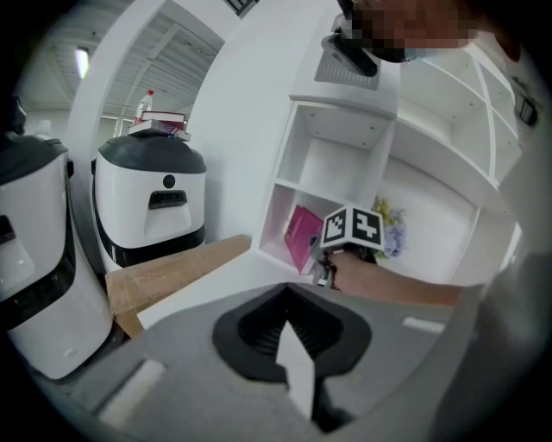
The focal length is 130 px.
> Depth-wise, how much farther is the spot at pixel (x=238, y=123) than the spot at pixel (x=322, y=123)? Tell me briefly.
Approximately 0.284 m.
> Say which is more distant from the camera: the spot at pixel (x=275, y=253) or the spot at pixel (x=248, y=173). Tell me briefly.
The spot at pixel (x=248, y=173), I'd say.
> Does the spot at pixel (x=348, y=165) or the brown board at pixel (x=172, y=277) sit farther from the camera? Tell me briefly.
It would be the spot at pixel (x=348, y=165).
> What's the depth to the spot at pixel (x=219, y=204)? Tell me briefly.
Roughly 0.806 m.
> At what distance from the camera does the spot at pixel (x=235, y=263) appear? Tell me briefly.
The camera is 0.364 m from the spot at pixel (x=235, y=263).
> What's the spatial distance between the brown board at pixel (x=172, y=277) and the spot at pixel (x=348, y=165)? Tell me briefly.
Roughly 0.780 m.
